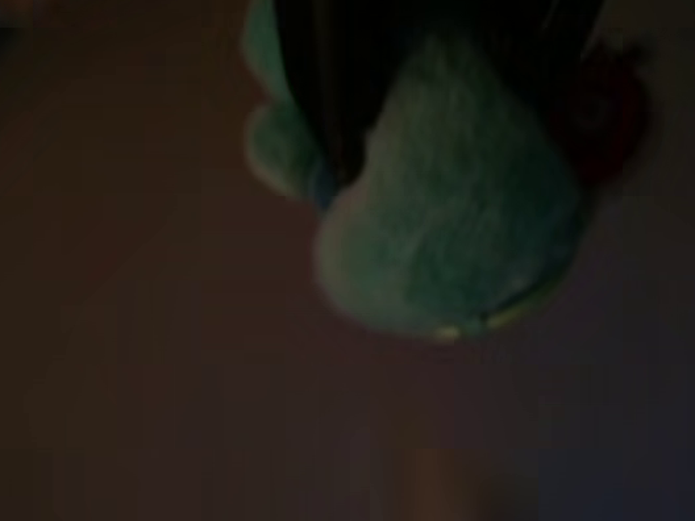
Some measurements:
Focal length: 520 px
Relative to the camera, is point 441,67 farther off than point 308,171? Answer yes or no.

No

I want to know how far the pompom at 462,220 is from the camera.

6.9 cm

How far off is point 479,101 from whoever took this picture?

6.6 cm

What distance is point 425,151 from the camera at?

6.8 cm

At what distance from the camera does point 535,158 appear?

6.7 cm

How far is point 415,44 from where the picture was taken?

6.6 cm

